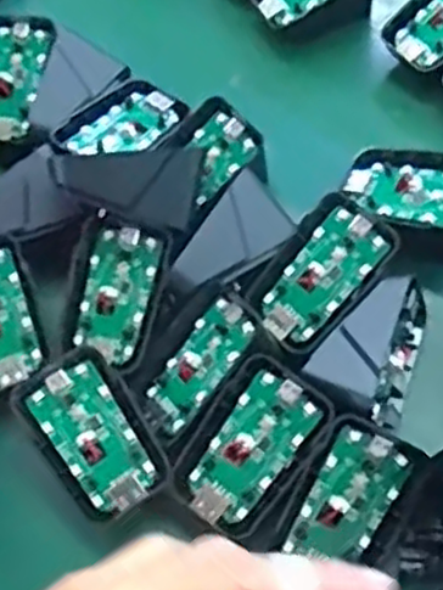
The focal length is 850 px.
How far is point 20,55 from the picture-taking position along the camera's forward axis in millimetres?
460

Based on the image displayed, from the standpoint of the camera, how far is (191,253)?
37.8 centimetres

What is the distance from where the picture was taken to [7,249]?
1.316 feet

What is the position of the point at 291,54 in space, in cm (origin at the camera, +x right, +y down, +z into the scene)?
(4.2, -14.3, 50.4)

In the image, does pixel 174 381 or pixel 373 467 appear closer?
pixel 373 467

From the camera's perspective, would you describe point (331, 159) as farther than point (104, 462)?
Yes

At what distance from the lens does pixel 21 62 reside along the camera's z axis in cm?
45.9

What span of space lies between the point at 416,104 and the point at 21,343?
0.249 m

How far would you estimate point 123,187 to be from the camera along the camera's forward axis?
374 millimetres

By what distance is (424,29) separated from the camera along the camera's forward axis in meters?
0.457

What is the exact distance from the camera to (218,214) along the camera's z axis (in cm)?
38.4

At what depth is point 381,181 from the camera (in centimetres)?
40.7

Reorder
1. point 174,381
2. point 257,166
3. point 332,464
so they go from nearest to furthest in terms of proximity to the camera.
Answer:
1. point 332,464
2. point 174,381
3. point 257,166

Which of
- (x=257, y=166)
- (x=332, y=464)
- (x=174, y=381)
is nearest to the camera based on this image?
(x=332, y=464)

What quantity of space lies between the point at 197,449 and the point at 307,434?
1.84 inches

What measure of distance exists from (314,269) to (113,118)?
13.8 cm

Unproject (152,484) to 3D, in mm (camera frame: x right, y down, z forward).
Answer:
(-29, 81, 359)

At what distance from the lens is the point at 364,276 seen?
37.7cm

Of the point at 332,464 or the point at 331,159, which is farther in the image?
the point at 331,159

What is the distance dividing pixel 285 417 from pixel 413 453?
0.053 m

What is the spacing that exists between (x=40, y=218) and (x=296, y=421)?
0.526 feet

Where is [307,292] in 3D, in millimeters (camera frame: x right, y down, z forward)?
(39, -1, 384)

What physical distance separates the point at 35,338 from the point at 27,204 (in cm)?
6.5
